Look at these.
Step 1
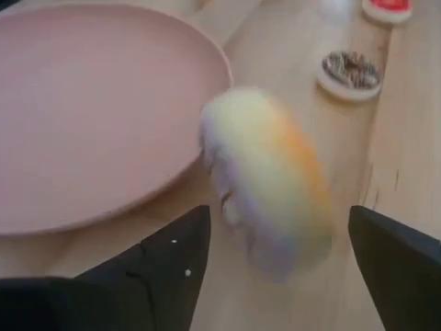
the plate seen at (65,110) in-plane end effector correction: 137 mm to the left / 22 mm up
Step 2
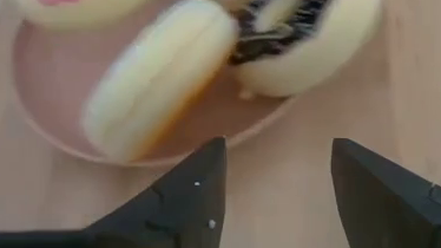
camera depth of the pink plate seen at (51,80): 227 mm
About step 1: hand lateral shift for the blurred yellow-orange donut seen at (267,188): 7 mm to the left
